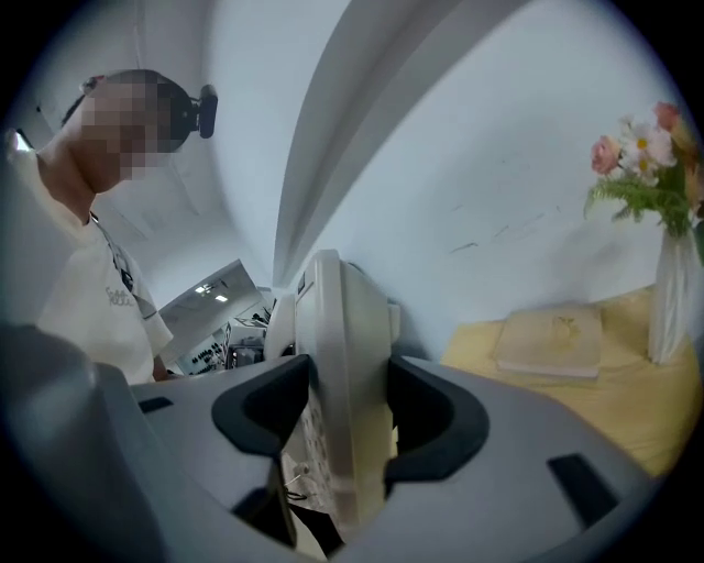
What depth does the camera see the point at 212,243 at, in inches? Approximately 87.5 inches.
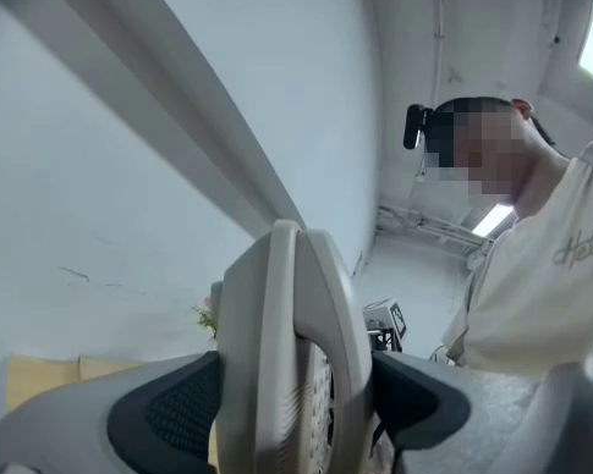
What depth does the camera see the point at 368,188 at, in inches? Approximately 74.5 inches.
